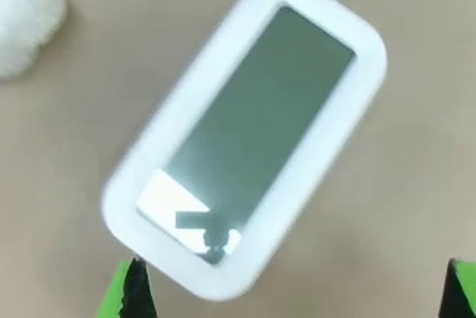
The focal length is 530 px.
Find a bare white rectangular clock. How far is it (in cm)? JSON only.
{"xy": [208, 192], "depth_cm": 20.6}
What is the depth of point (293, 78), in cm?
21.7
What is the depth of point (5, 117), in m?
0.247
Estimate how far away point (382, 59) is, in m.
0.222
